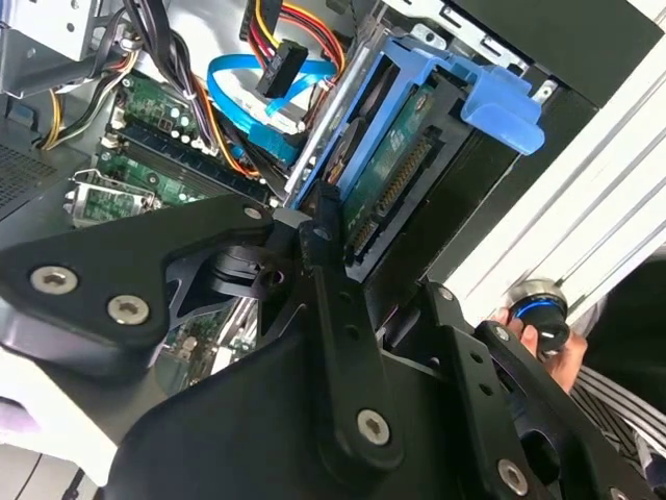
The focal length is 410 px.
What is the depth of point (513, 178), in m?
0.20
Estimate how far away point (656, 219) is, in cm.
40.9
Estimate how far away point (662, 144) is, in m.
0.37
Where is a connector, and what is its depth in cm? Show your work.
Location: (281, 73)
Edges: (266, 97), (297, 44)
Size in the image = √((297 − 266)² + (97 − 44)²) = 61 px
Real size ≈ 2.5 cm
Distance from the camera = focal length × real size ÷ size in the image = 410 × 2.5 ÷ 61 = 16.8 cm
